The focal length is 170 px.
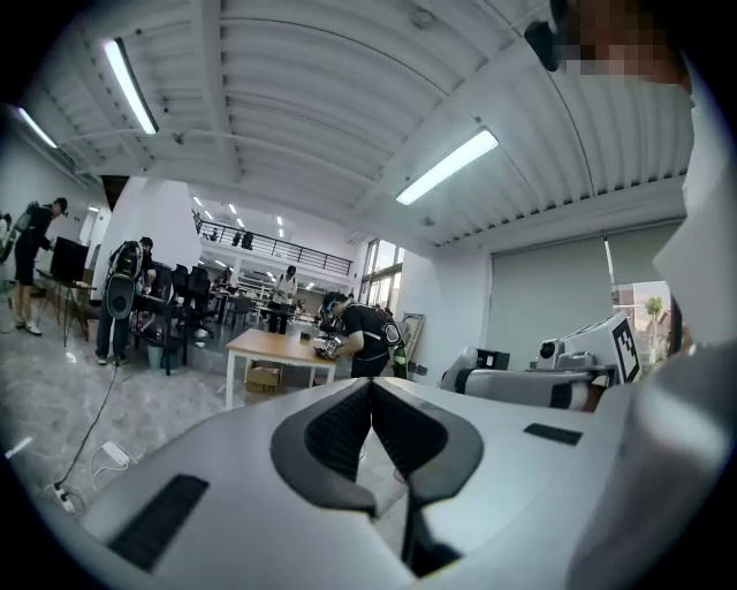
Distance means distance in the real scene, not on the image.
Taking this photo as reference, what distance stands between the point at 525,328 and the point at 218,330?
5.468m

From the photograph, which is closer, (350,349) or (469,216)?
(350,349)

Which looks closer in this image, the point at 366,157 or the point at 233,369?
the point at 233,369

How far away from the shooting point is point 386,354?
4.989 feet

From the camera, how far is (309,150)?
1619 mm

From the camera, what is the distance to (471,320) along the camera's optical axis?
8.812 feet

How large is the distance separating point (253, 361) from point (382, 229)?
297.7 centimetres

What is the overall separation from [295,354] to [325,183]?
2.254m

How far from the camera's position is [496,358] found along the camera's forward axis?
1.686 meters

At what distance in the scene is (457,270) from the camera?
3.133 meters

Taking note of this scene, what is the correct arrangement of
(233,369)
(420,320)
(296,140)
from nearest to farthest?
(233,369) → (296,140) → (420,320)

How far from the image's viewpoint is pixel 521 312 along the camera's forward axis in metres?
2.104

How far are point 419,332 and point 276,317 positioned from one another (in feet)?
9.631

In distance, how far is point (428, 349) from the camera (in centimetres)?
329.9

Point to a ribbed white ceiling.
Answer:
(299,105)

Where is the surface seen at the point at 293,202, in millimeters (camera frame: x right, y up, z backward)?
(-1149, 1382, -2304)

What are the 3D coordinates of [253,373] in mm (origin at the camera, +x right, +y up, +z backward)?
(-1458, -998, -1844)

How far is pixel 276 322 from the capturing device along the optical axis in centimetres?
322.1
